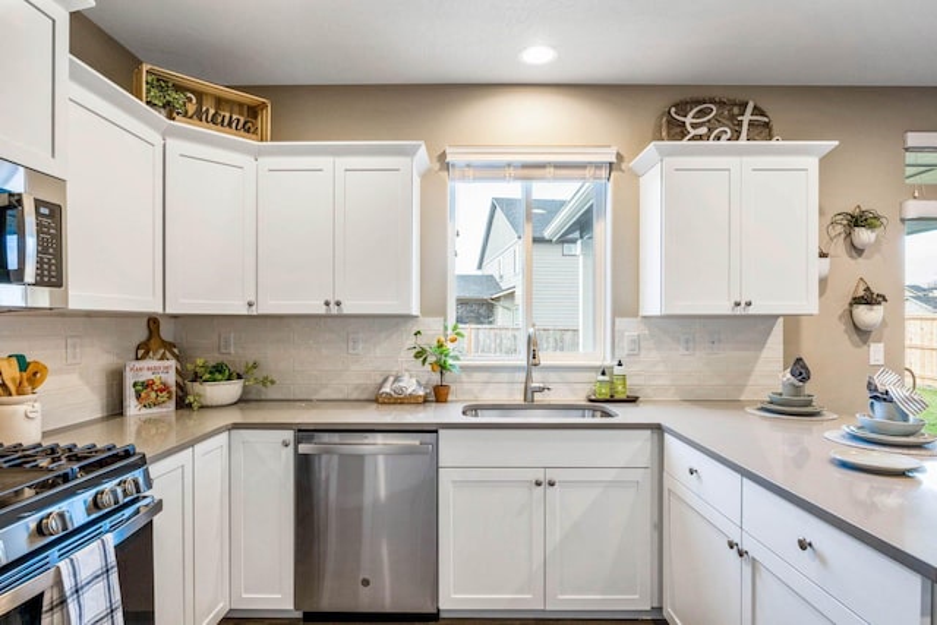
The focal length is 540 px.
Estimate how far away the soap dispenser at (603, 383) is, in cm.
277.3
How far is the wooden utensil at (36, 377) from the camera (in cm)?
179.6
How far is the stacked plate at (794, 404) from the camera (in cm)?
229.3
